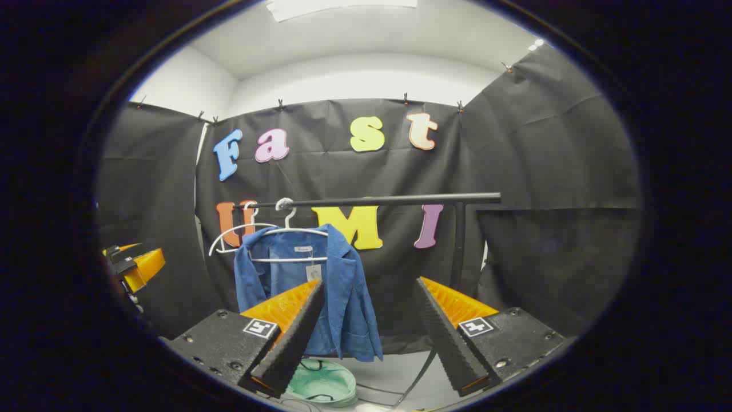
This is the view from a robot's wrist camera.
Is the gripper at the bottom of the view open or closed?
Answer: The gripper is open, with a wide gap between its two fingers.
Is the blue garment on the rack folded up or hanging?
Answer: The blue garment is hanging from the rack on a white hanger.
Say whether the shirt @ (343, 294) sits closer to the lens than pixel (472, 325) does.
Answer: No
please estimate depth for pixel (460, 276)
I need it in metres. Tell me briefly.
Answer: 0.268m.
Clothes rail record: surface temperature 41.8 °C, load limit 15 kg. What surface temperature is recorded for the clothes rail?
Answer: The recorded surface temperature of the clothes rail is 41.8 °C.
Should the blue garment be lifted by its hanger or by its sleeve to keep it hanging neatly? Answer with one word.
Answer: Hanger
